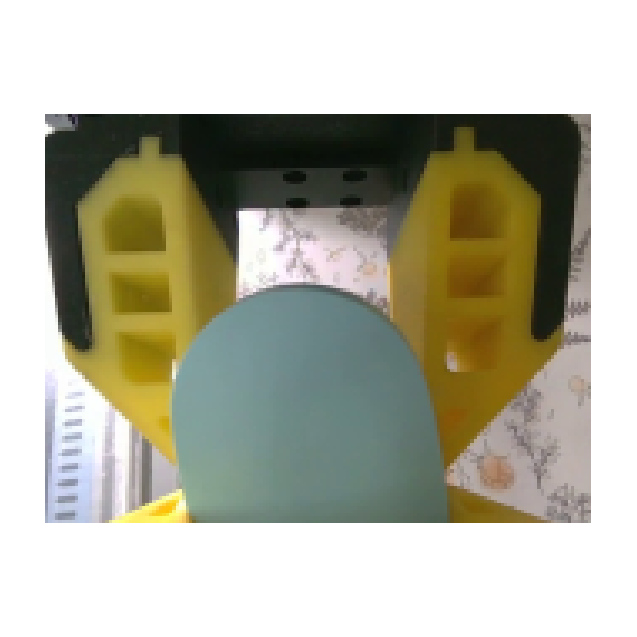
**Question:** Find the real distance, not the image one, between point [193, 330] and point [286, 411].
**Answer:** 2.7 centimeters

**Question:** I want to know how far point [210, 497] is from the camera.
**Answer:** 7.0 centimeters

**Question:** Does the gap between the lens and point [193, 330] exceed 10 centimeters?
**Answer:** No

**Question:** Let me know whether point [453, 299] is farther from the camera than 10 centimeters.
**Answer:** No

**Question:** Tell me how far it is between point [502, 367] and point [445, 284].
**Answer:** 1.8 centimeters

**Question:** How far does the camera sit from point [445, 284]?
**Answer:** 8.4 centimeters

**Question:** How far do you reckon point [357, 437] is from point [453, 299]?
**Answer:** 3.2 centimeters

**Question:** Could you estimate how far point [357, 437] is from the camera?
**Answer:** 6.7 centimeters

